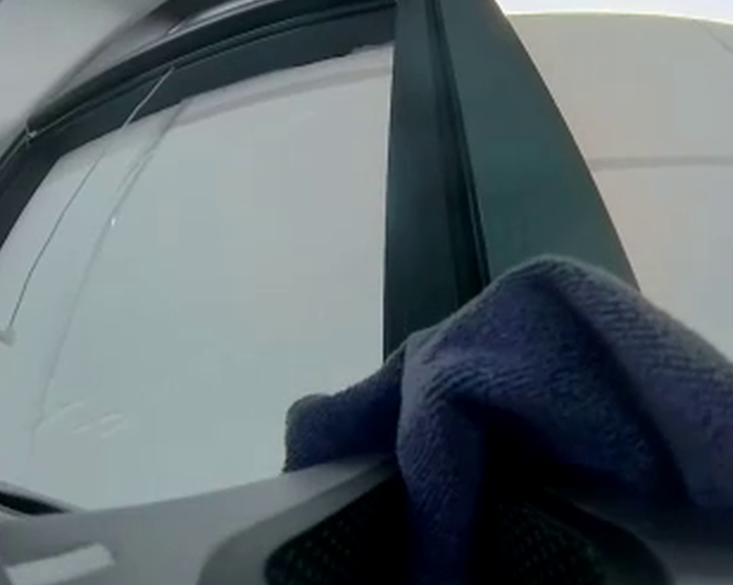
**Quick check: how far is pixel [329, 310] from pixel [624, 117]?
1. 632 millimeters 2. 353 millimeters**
2

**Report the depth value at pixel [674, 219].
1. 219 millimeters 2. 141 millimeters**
1

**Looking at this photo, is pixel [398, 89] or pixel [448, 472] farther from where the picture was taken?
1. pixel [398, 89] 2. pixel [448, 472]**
1

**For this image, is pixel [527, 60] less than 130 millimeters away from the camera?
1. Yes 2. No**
2

